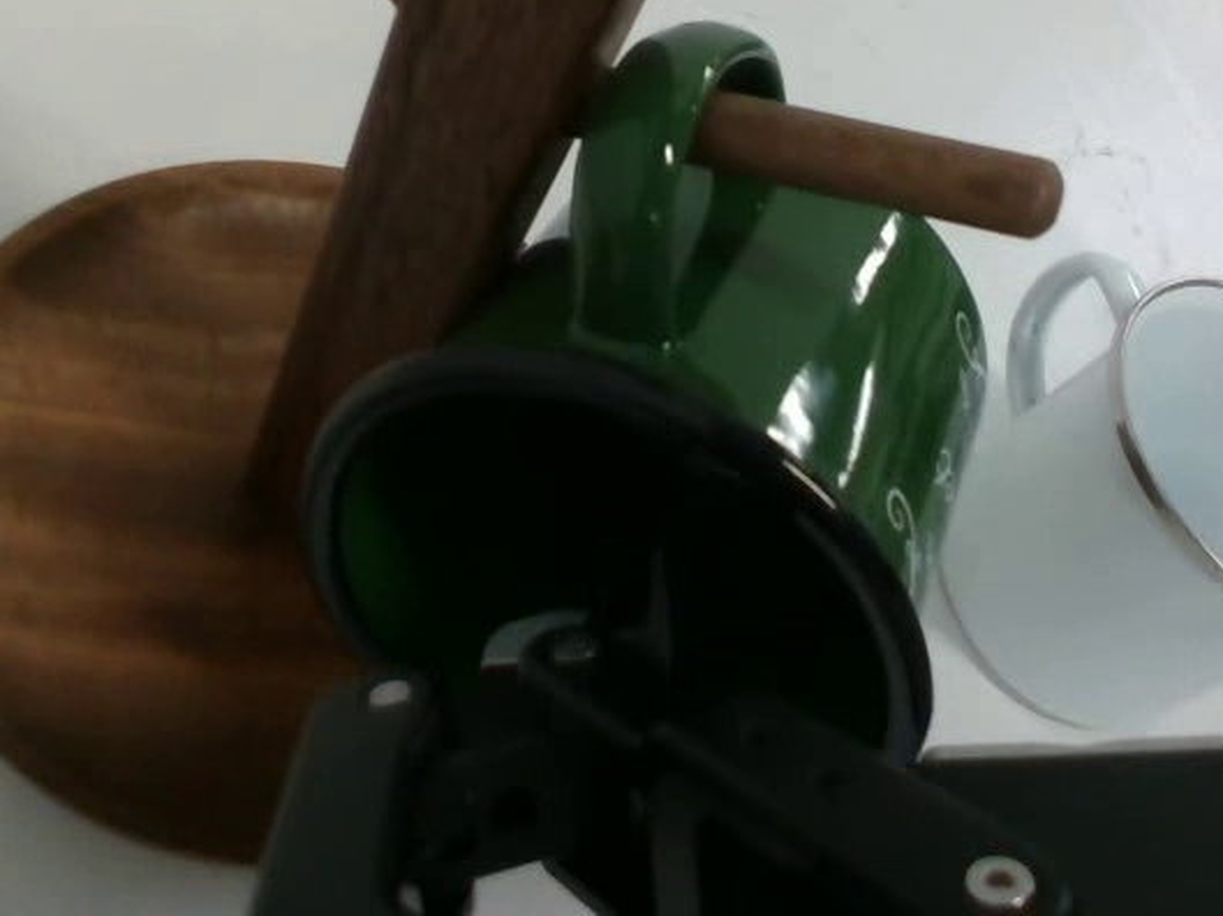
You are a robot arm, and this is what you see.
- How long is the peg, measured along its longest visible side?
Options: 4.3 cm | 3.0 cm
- 4.3 cm
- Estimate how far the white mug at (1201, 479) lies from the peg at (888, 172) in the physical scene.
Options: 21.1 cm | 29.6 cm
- 21.1 cm
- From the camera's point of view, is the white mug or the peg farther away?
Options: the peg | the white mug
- the white mug
